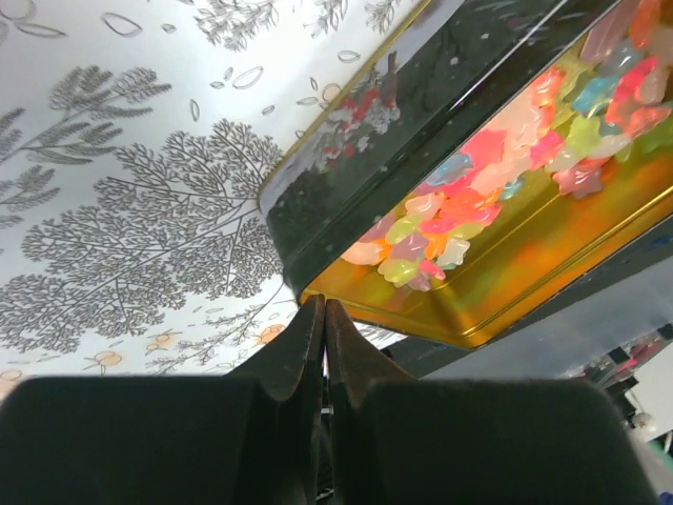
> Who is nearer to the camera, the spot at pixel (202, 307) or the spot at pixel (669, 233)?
The spot at pixel (202, 307).
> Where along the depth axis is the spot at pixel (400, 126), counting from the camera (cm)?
About 12.6 cm.
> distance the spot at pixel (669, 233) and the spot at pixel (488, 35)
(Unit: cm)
About 40.8 cm.
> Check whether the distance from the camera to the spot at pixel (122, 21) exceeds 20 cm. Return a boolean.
False
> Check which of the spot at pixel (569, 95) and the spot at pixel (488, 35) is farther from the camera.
The spot at pixel (569, 95).
